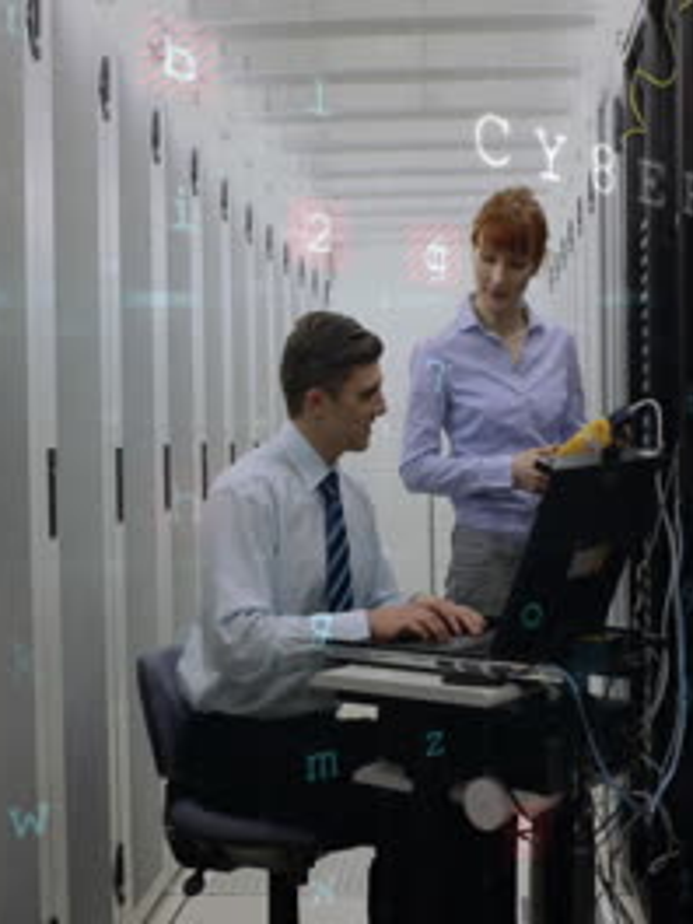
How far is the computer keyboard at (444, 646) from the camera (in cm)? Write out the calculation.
Edge pixels: (390, 647), (492, 641)
True span ~ 16.3 cm
Apparent span = sqrt((492 - 390)**2 + (647 - 641)**2) = 102 px
Focal length ~ 1120 px
Depth = focal length * true span / apparent span = 1120 * 16.3 / 102 = 179.0 cm
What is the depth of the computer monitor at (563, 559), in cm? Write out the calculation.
Edge pixels: (614, 457), (539, 662)
True span ~ 33.1 cm
Apparent span = sqrt((614 - 539)**2 + (662 - 457)**2) = 218 px
Depth = focal length * true span / apparent span = 1120 * 33.1 / 218 = 170.1 cm
